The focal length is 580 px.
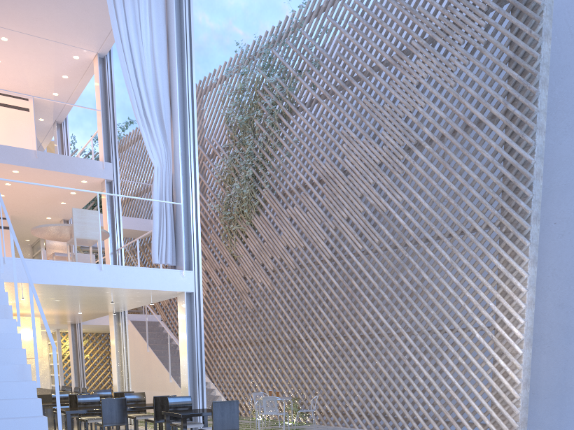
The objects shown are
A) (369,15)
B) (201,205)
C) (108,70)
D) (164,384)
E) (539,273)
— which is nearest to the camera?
(539,273)

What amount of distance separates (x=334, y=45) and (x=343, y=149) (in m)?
0.99

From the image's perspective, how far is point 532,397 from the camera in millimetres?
5287

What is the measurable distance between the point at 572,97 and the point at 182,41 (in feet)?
10.6

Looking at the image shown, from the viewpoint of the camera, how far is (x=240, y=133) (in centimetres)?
745

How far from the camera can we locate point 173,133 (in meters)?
5.11

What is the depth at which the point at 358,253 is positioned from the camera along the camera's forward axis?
5.82m

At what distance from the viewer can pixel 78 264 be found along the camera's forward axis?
4323 millimetres

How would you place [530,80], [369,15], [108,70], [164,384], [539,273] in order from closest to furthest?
[530,80] → [539,273] → [369,15] → [108,70] → [164,384]

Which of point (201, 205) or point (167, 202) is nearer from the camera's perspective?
point (167, 202)

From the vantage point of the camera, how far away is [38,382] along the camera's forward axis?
3051mm

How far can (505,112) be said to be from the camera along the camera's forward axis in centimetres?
508

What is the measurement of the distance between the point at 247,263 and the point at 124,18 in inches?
113

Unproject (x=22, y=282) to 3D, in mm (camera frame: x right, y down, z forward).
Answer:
(-1819, 417, 4073)

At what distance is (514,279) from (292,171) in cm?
293

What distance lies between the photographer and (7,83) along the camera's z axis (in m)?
7.34

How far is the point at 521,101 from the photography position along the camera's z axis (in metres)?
4.88

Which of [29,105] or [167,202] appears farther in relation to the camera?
[29,105]

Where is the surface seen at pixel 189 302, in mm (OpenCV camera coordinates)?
(-792, 659, 4821)

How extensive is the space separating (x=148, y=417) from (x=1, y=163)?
9.50 feet

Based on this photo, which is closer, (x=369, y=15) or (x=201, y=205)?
(x=369, y=15)

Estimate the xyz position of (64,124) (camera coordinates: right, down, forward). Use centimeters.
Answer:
(-285, -108, 837)

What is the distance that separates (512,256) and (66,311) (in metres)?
4.29
